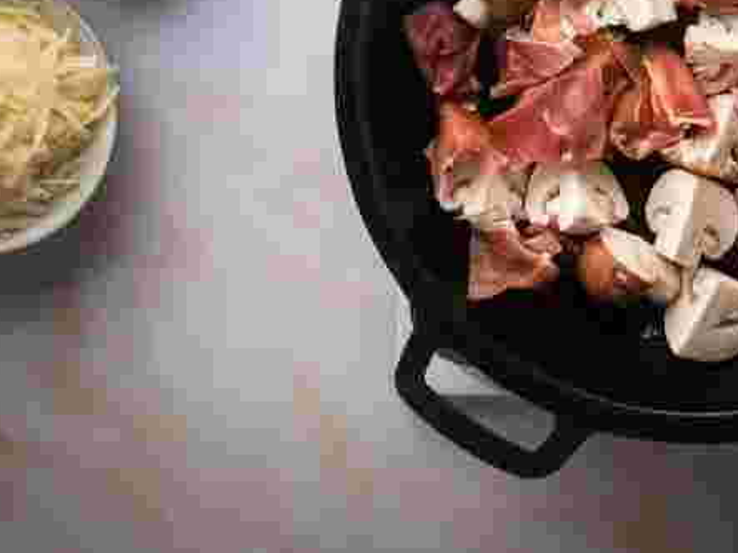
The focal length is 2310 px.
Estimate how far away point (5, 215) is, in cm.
102.1
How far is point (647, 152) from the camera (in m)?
0.99
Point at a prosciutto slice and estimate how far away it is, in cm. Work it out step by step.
Pixel: (565, 110)
Edge pixels: (510, 159), (628, 47)
Size in the image = √((628 - 510)² + (159 - 47)²) = 163 px
True size ≈ 6.9 cm
Depth = focal length · true size / size in the image = 2310 · 6.9 / 163 = 97.8 cm
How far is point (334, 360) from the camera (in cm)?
107.9
